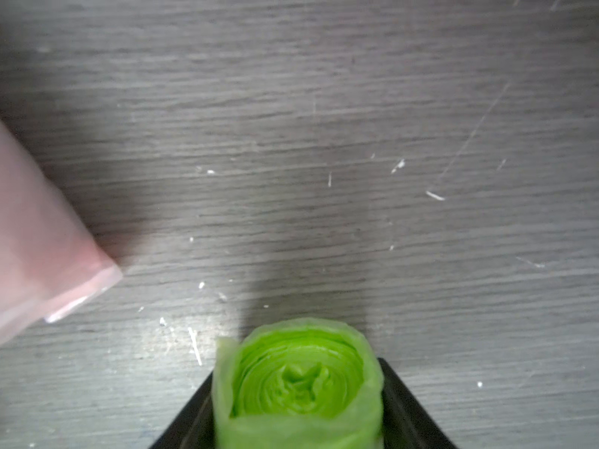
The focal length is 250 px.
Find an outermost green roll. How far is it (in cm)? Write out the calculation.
Pixel: (299, 381)
Opposite edges: (212, 383), (382, 383)
Size in the image = 382 − 212 = 170 px
Actual size ≈ 5.3 cm
Depth = focal length × actual size / size in the image = 250 × 5.3 / 170 = 7.8 cm
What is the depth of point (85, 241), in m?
0.080
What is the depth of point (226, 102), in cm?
8.5
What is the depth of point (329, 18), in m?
0.082
